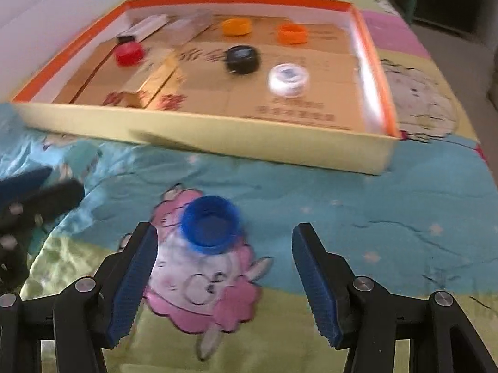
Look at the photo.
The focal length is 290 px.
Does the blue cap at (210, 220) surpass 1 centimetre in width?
yes
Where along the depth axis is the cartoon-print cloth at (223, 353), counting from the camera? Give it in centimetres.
10.6 centimetres
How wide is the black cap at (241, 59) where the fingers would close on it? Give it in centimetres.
2.9 centimetres
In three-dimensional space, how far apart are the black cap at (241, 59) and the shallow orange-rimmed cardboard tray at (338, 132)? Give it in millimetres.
117 millimetres
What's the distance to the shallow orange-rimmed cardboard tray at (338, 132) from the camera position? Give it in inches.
5.8 inches
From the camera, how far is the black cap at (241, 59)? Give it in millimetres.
229 millimetres
